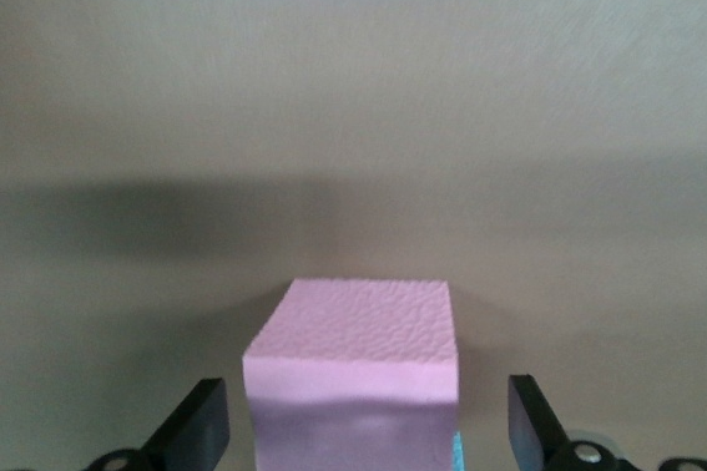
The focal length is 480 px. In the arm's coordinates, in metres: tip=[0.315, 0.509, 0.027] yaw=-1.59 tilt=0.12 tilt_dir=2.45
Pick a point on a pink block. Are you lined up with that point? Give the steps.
Pink block: at (357, 337)
Going straight down, the gripper lands at: (370, 383)
Offset right in the image ≈ -0.001 m
Offset up in the image ≈ 0.023 m
Image right, in the arm's axes = (cos(yaw), sin(yaw)) = (cos(-1.59), sin(-1.59)) = (-0.019, -1.000)
Image up, in the arm's axes = (-sin(yaw), cos(yaw)) = (1.000, -0.019)
Move = offset right × image right + offset up × image up = -0.001 × (-0.019, -1.000) + 0.023 × (1.000, -0.019) = (0.023, 0.001) m
New position = tip + move = (0.315, 0.509) + (0.023, 0.001) = (0.338, 0.510) m
Length of the move = √(0.023² + 0.001²) = 0.023 m
Lined up (within 0.02 m)? 0.023 ≥ 0.02, so no
